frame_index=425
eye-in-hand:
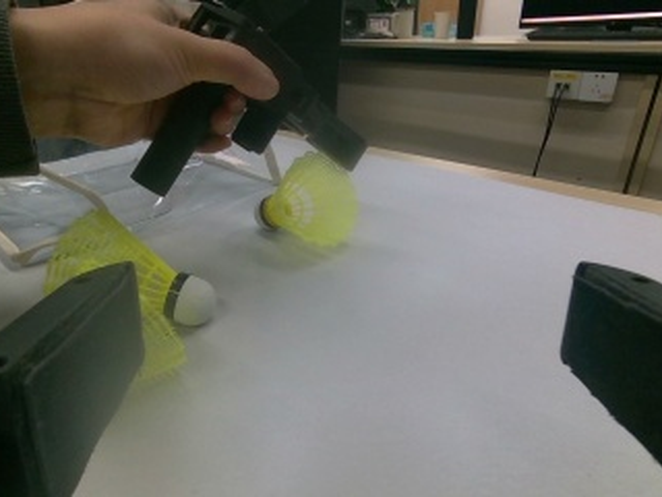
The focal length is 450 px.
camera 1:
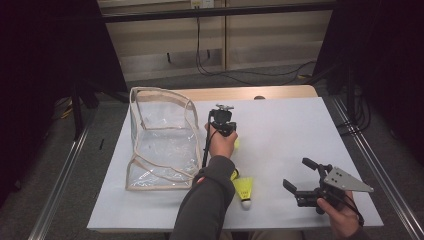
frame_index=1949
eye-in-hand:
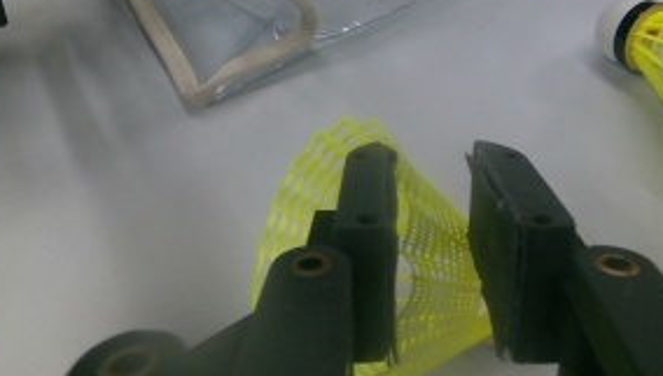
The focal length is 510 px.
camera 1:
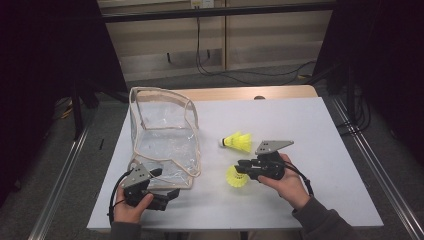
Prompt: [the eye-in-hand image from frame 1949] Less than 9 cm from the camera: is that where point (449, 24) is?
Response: No

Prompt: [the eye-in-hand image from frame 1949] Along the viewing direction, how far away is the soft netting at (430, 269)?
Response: Estimated at 12.1 cm.

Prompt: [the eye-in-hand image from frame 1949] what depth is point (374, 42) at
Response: It's roughly 23.9 cm from the lens.

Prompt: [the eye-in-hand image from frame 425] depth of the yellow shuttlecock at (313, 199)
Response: It's roughly 31.5 cm from the lens.

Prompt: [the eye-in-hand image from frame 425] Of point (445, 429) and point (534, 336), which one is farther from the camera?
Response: Point (534, 336) is the more distant one.

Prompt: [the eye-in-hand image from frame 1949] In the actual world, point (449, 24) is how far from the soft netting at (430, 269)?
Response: Just about 15.3 cm.

